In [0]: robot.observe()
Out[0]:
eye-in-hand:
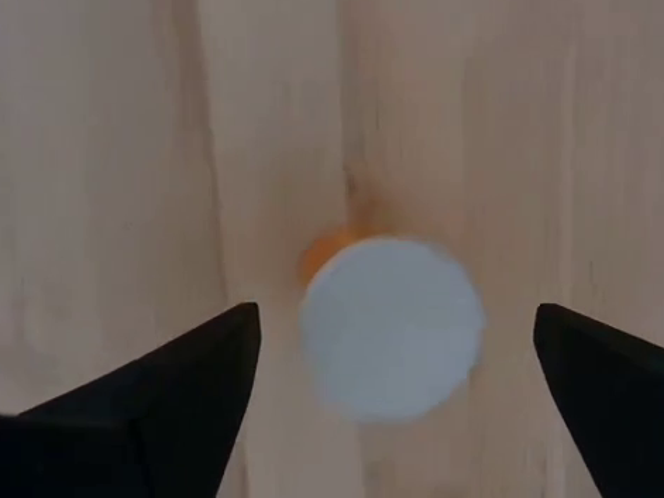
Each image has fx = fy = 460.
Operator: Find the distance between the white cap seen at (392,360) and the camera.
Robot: 113mm
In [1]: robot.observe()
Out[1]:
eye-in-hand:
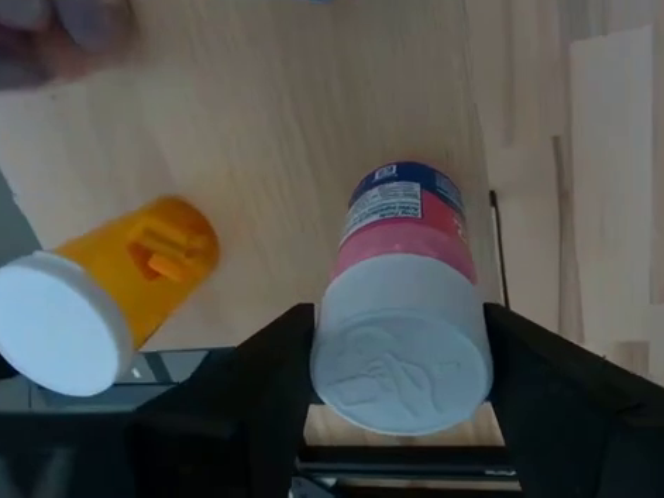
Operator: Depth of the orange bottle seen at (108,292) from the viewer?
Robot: 129mm
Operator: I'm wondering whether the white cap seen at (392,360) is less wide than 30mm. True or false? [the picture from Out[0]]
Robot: false
